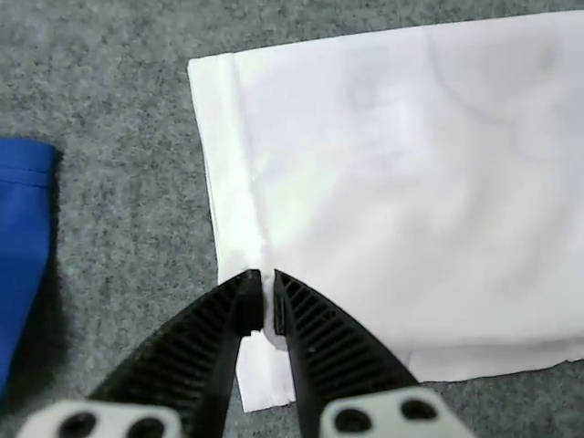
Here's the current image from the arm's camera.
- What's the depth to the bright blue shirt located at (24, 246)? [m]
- It's roughly 0.17 metres from the lens.
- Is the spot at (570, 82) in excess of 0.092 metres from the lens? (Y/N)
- Y
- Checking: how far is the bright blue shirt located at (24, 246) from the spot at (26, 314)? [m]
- Estimated: 0.03 metres.
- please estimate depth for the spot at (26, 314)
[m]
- 0.16 metres.
